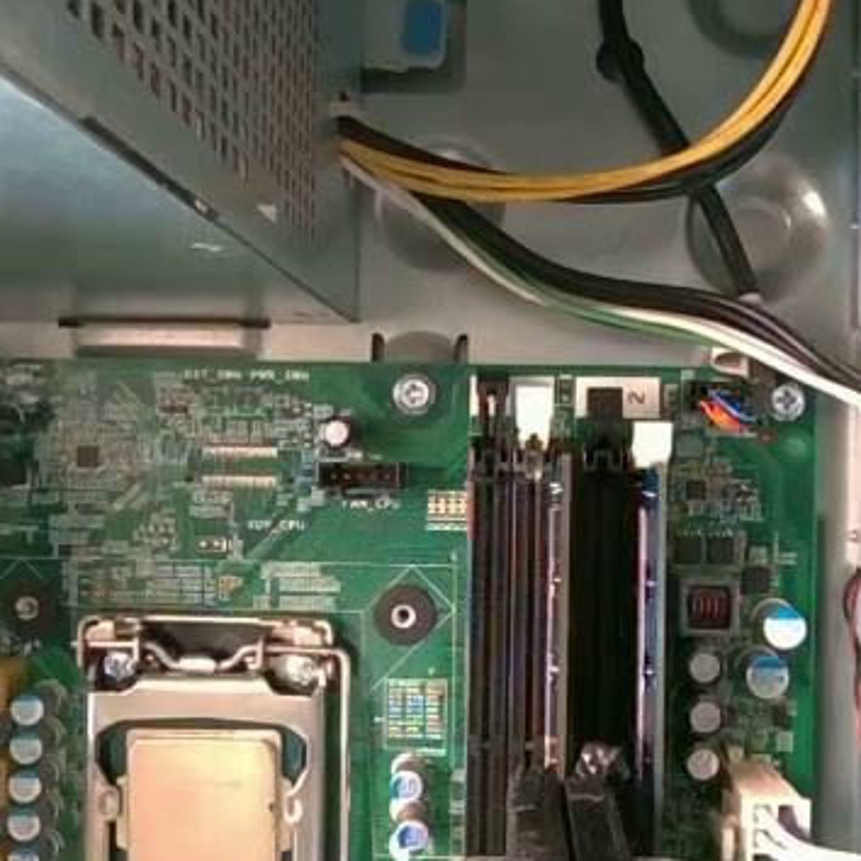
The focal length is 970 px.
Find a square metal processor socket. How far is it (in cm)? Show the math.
Location: (200, 789)
Edge pixels: (125, 812), (280, 812)
Size in pixels = 280 - 125 = 155 px
Real size ≈ 3.0 cm
Distance = focal length * real size / size in pixels = 970 * 3.0 / 155 = 18.8 cm
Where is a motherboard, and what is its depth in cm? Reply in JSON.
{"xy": [120, 653], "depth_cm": 18.7}
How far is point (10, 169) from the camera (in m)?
0.088
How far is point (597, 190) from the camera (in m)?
0.164
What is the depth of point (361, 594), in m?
0.189
